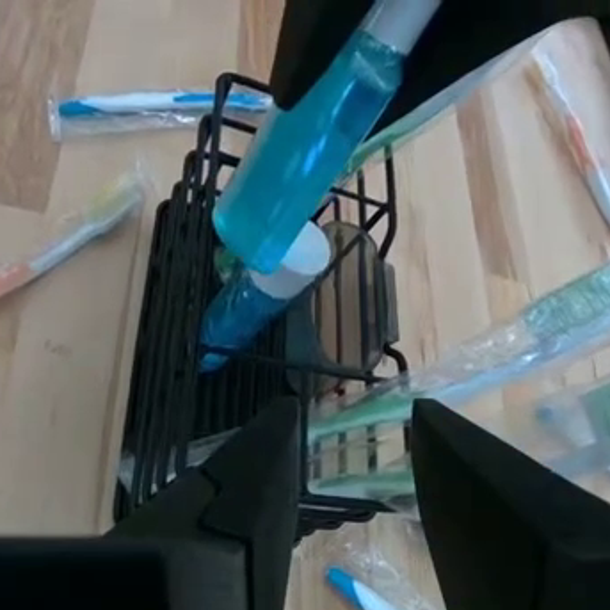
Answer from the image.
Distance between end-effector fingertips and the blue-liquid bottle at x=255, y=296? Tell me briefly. Something like 10.0cm.
